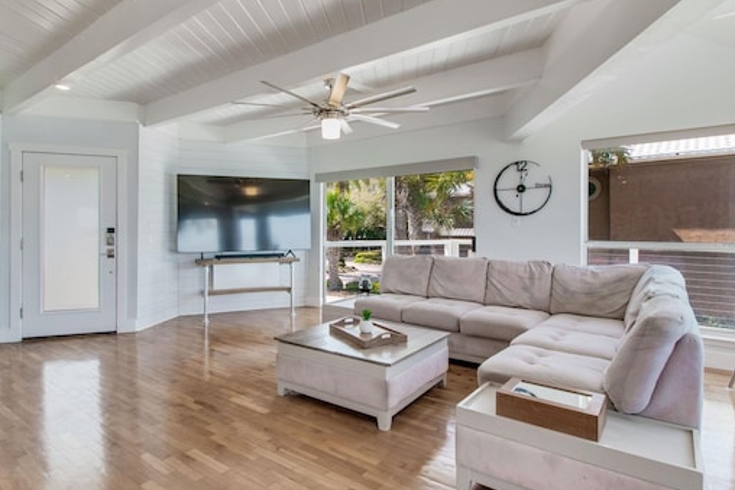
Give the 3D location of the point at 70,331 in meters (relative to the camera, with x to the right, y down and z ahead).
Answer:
(-3.48, 1.01, 4.66)

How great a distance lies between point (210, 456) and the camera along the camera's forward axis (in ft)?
7.42

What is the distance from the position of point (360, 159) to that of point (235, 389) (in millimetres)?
3772

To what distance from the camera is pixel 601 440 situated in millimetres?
1803

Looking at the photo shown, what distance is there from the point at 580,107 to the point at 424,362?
127 inches

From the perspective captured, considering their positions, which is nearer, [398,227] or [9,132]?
[9,132]

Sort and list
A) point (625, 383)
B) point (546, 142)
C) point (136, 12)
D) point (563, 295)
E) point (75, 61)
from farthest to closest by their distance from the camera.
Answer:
point (546, 142) > point (563, 295) > point (75, 61) > point (136, 12) > point (625, 383)

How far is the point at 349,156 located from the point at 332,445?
4.43 metres

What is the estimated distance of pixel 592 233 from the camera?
15.0 feet

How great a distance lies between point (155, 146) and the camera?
5226 millimetres

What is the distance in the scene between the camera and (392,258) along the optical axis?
5.06 meters

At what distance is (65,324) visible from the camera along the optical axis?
4632 millimetres

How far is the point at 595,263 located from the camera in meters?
4.59

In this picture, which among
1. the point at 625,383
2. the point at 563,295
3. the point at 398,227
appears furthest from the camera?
the point at 398,227

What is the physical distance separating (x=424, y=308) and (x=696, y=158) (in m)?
2.91

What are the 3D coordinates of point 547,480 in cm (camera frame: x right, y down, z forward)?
(76, 101, 184)

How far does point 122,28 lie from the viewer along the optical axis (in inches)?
104

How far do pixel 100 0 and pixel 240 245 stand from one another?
3.55 m

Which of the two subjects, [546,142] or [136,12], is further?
[546,142]

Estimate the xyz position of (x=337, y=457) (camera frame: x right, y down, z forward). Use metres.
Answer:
(-0.17, 1.17, 2.30)

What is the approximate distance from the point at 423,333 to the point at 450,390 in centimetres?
49

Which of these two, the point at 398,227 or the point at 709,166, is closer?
the point at 709,166

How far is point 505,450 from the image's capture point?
1925 mm
